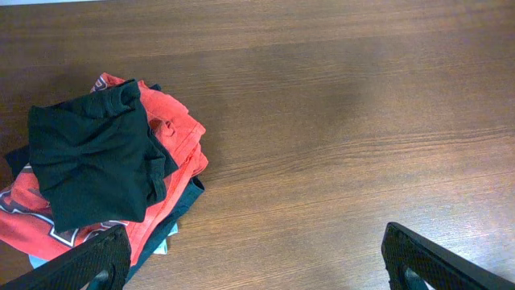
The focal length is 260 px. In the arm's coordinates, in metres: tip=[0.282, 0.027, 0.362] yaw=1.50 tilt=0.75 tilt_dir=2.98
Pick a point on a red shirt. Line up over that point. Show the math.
Red shirt: pixel (174, 132)
Going straight down, the gripper lands at: (239, 226)
Offset right in the image ≈ -0.097 m
Offset up in the image ≈ 0.128 m
Image right, in the arm's axes = (cos(yaw), sin(yaw)) = (cos(1.50), sin(1.50)) = (0.071, 0.997)
Image up, in the arm's axes = (-sin(yaw), cos(yaw)) = (-0.997, 0.071)
Move = offset right * image right + offset up * image up = -0.097 * (0.071, 0.997) + 0.128 * (-0.997, 0.071) = (-0.135, -0.088) m
New position = tip + move = (0.282, 0.027) + (-0.135, -0.088) = (0.147, -0.061) m
Distance to move = sqrt((-0.135)^2 + (-0.088)^2) = 0.161 m
Lined up already (within 0.02 m)? 0.161 >= 0.02, so no
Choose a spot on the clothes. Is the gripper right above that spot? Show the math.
Clothes: pixel (95, 161)
Going straight down, the gripper lands at: (239, 226)
Offset right in the image ≈ -0.180 m
Offset up in the image ≈ 0.075 m
Image right, in the arm's axes = (cos(yaw), sin(yaw)) = (cos(1.50), sin(1.50)) = (0.071, 0.997)
Image up, in the arm's axes = (-sin(yaw), cos(yaw)) = (-0.997, 0.071)
Move = offset right * image right + offset up * image up = -0.180 * (0.071, 0.997) + 0.075 * (-0.997, 0.071) = (-0.088, -0.174) m
New position = tip + move = (0.282, 0.027) + (-0.088, -0.174) = (0.194, -0.147) m
Distance to move = sqrt((-0.088)^2 + (-0.174)^2) = 0.195 m
Lined up (within 0.02 m)? 0.195 >= 0.02, so no
